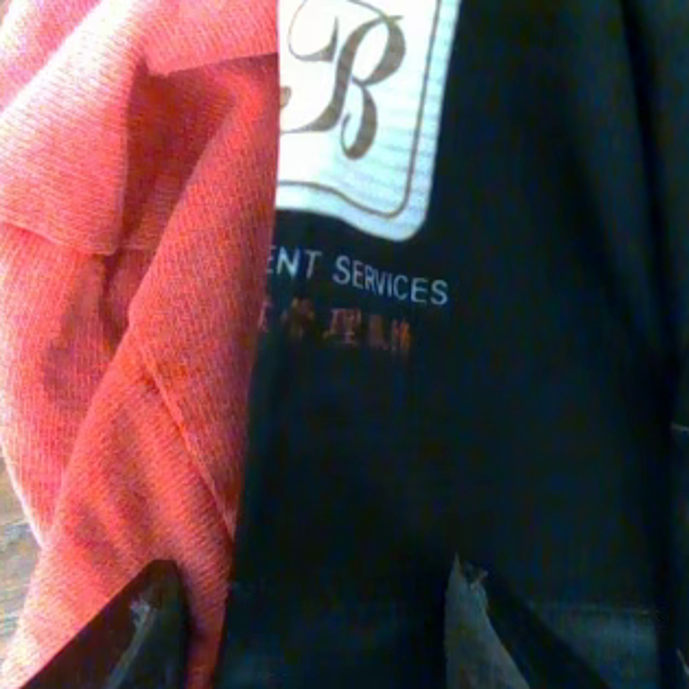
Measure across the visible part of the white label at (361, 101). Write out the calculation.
Actual size ≈ 1.9 cm
Opposite edges: (284, 101), (441, 102)
Size in pixels = √((441 - 284)² + (102 - 101)²) = 157 px
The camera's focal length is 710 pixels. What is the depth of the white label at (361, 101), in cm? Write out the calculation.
Depth = focal length · actual size / size in pixels = 710 · 1.9 / 157 = 8.6 cm
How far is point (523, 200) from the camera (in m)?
0.088
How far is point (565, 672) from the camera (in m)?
0.064
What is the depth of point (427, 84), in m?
0.085
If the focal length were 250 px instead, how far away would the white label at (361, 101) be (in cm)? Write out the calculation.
Depth = focal length · actual size / size in pixels = 250 · 1.9 / 157 = 3.0 cm
